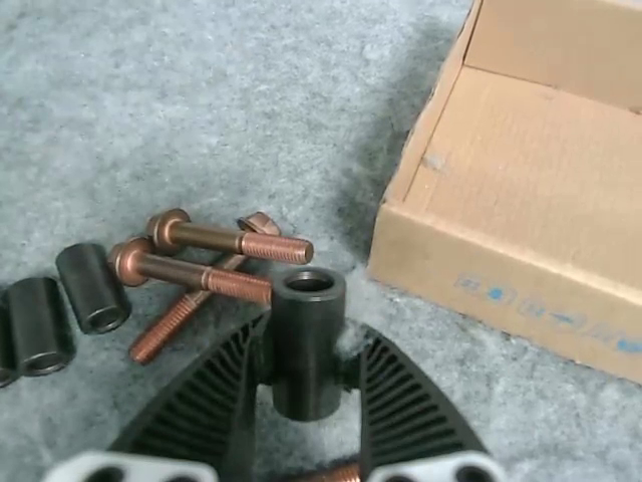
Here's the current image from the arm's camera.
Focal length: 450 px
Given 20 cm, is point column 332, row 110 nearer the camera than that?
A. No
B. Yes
A
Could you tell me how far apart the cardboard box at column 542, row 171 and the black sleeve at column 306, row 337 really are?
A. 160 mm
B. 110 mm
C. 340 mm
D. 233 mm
A
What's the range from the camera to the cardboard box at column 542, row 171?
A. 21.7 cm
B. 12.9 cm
A
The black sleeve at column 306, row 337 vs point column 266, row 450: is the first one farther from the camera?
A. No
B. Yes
A
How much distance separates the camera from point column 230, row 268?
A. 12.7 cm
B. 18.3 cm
B
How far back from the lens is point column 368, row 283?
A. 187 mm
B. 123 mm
A
